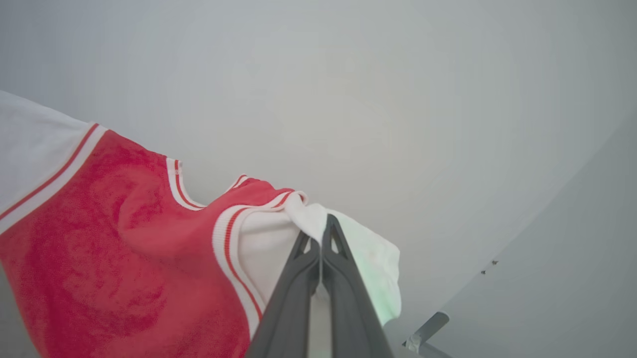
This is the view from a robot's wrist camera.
Which is farther out, pixel (460,118) or pixel (439,37)? Reply in plain English.
Pixel (460,118), it's more distant.
Depth reading at pixel (423,22)? No need to be exact. Reply in plain English.
The depth is 33 cm.
What's the depth to pixel (508,258)? No need to be exact. Reply in plain English.
44 cm or so.
is the camera less than 10 cm away from pixel (485,13)
no
Report the depth value at pixel (407,222). No need to be exact. Reply in plain English.
51 cm, roughly.
Can you tell how far pixel (85,57) is from the camera? No need to be exact. Reply in plain English.
Pixel (85,57) sits about 54 cm away.
